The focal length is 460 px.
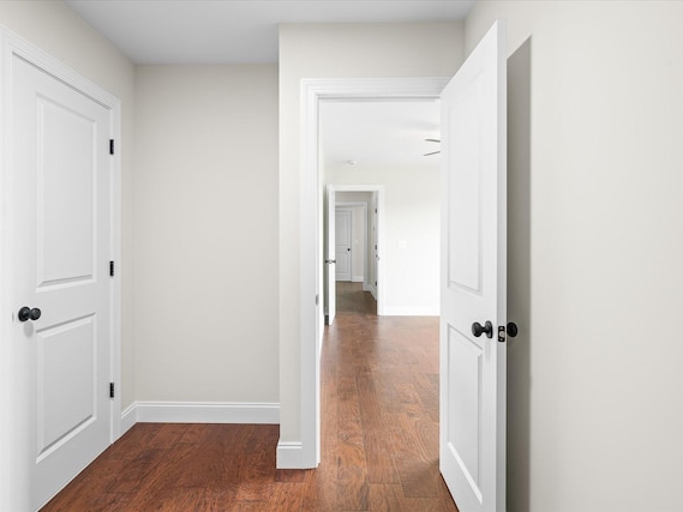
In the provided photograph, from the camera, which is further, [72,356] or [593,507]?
[72,356]

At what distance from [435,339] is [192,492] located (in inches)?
159

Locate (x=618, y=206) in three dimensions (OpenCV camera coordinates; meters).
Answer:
(0.69, -0.12, 1.17)

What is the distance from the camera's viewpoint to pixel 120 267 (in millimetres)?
2901

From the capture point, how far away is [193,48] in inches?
111

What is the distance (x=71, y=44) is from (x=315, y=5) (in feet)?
4.14

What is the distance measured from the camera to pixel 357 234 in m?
13.3

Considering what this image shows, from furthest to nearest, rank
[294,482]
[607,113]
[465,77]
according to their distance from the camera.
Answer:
[294,482], [465,77], [607,113]

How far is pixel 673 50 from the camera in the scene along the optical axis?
0.99m

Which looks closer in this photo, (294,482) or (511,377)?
(511,377)

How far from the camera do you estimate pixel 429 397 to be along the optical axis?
3684 millimetres

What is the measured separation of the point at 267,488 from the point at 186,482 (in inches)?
16.5

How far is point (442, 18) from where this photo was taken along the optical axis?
2.45 m

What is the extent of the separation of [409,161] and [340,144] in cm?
172

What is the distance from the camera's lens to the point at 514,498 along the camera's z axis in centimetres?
181

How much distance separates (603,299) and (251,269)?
2.29m

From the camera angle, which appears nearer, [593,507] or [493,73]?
[593,507]

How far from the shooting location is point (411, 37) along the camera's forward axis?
250cm

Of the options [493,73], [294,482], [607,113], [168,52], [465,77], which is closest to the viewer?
[607,113]

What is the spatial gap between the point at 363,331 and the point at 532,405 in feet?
15.5

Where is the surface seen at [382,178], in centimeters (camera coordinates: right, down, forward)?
(67, -129, 771)

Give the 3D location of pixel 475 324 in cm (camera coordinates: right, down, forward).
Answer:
(51, 26, 176)

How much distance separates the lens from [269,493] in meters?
2.25
